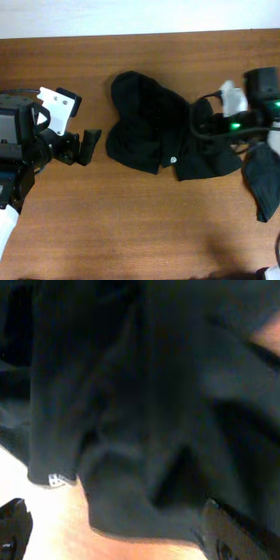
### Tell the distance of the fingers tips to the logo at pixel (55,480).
0.109 m.

